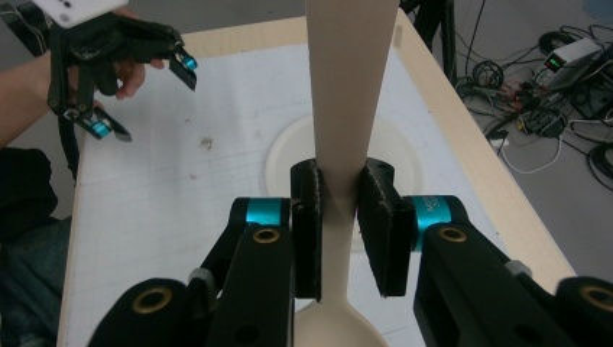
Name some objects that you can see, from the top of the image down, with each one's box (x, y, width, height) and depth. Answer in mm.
- white power adapter: [533, 39, 67, 51], 1253 mm
- white plate: [265, 117, 159, 80], 436 mm
- white power adapter: [489, 139, 20, 11], 1233 mm

